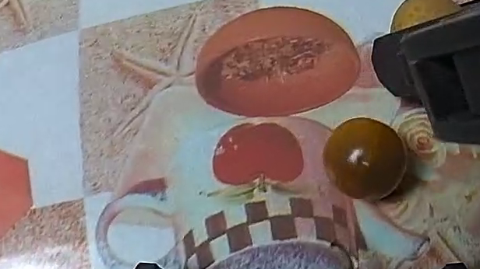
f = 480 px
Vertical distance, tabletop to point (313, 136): 0.0 cm
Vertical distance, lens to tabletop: 13.3 cm
